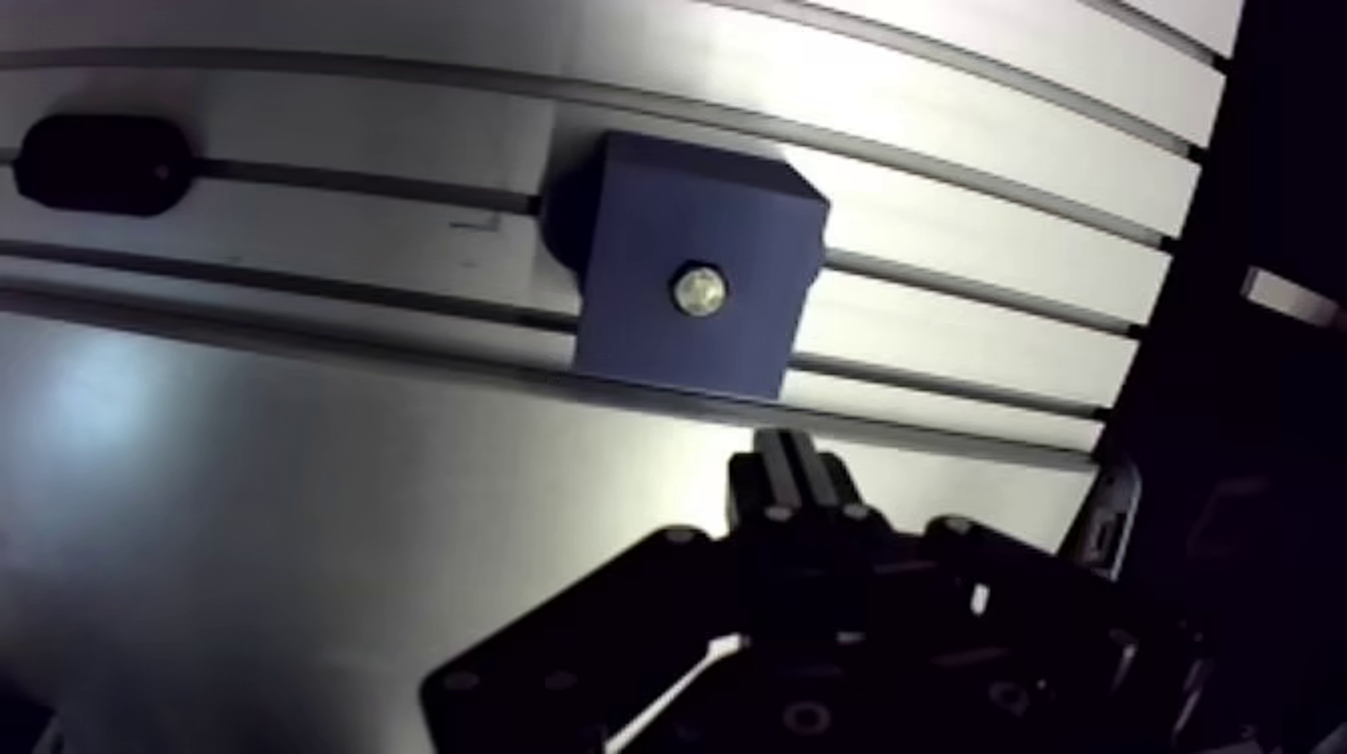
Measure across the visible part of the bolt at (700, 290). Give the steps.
Actual span ~ 1.8 cm
Endpoints: (672, 290), (726, 290)
Span in pixels = 726 - 672 = 54 px
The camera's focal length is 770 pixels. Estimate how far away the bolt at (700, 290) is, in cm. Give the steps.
Distance = focal length * actual span / span in pixels = 770 * 1.8 / 54 = 25.7 cm
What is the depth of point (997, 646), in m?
0.090
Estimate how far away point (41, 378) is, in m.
0.325
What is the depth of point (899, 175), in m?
0.305
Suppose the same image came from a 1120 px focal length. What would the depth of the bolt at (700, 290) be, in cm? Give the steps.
Distance = focal length * actual span / span in pixels = 1120 * 1.8 / 54 = 37.3 cm
